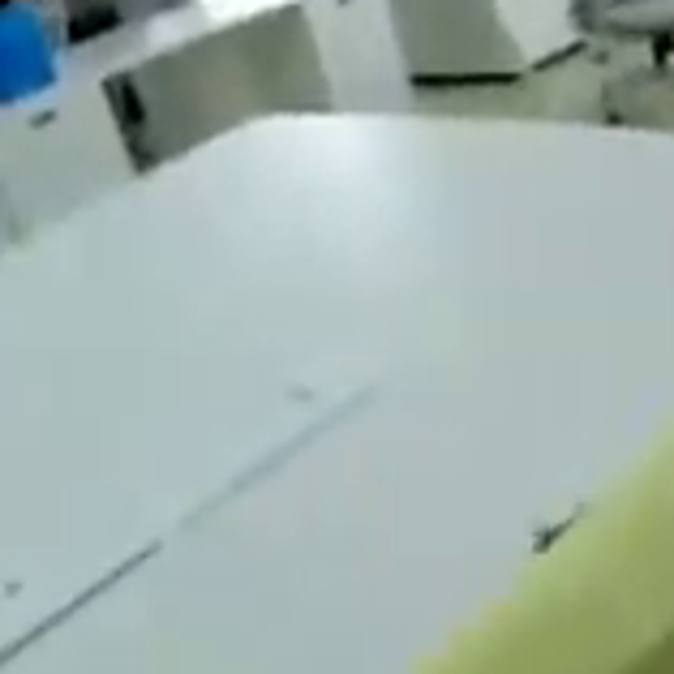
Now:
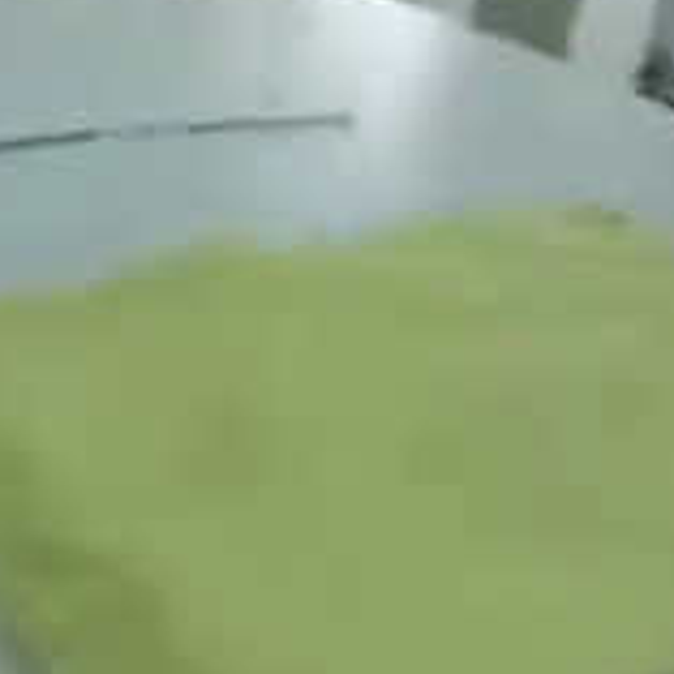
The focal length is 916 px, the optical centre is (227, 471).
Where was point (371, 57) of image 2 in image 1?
[362, 242]
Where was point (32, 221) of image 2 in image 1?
out of view
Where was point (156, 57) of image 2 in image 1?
[165, 363]
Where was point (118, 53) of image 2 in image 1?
[125, 372]
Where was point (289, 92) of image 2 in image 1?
[313, 369]
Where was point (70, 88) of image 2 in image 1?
[105, 465]
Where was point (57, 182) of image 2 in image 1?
[157, 651]
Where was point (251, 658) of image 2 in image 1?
out of view
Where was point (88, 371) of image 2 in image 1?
out of view
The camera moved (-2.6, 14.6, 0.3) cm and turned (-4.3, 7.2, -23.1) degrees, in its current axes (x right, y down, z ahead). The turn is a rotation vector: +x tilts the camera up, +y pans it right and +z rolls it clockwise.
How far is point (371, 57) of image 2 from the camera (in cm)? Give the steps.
In image 1: (362, 242)
Lens distortion: too large to triangulate
Depth ≈ 68.4 cm
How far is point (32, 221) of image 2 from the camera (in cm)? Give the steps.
In image 1: out of view, so can't triangulate
Depth ≈ 34.0 cm
